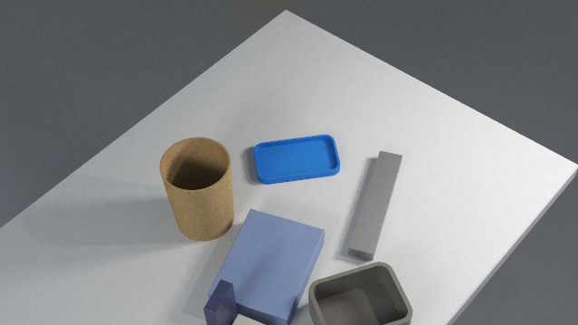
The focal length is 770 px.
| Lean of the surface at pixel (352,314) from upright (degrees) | 90 degrees |
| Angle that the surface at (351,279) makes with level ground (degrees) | 90 degrees |
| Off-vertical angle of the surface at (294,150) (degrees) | 90 degrees |
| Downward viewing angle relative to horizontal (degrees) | 50 degrees |
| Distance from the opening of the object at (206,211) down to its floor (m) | 0.110 m |
